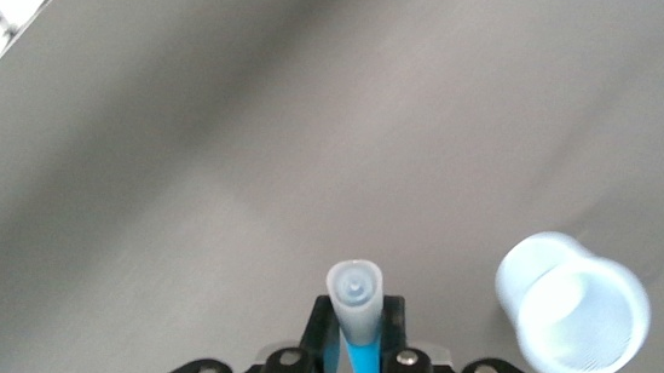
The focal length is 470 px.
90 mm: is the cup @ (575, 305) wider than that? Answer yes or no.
Yes.
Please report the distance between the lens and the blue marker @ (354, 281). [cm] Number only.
13.1
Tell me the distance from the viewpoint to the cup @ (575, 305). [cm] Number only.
42.1
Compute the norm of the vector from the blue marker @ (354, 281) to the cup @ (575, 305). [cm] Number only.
35.5
